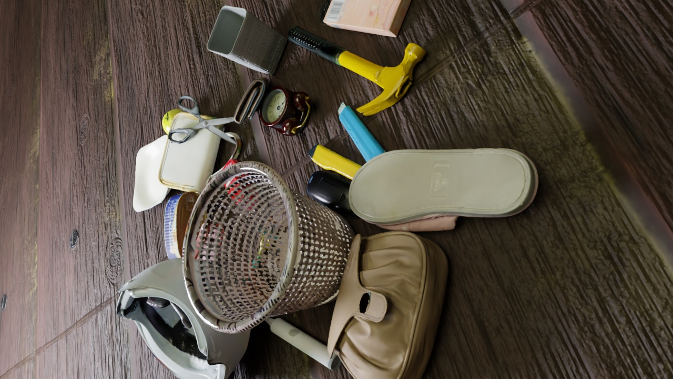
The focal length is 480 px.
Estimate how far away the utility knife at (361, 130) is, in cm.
77.0
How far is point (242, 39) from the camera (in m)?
0.884
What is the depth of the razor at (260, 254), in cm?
85.9
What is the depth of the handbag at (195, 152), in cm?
100.9
